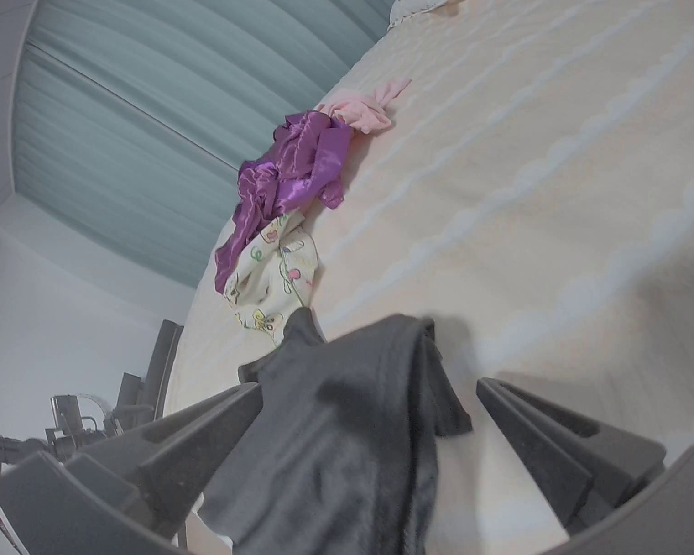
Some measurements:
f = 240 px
**Question:** In this photo, does the spot at (411, 207) lie less than 10cm from the point the shot was taken from? (yes/no)
**Answer:** No

**Question:** Please verify whether the lens is less than 10cm from the spot at (387, 195). (yes/no)
**Answer:** No

**Question:** When you look at this picture and think about how far things are from the camera, which would you say is nearer, the spot at (276, 76) or the spot at (251, 227)?
**Answer:** spot at (251, 227)

**Question:** i need the depth for the spot at (368, 286)
In cm, please. Just the number.
**Answer:** 18.5

**Question:** Tell me the distance between the camera and the spot at (418, 367). In cm, please. Just the number.
**Answer:** 10.0

**Question:** distance between the spot at (368, 286) and the spot at (528, 133) in cm? Just the number.
**Answer:** 16.4

**Question:** Given 8.7cm, is the spot at (528, 133) nearer the camera than that? (yes/no)
**Answer:** No

**Question:** Taking depth into account, what's the distance between the spot at (251, 227) and the spot at (411, 207) in cm? Just the number.
**Answer:** 19.8

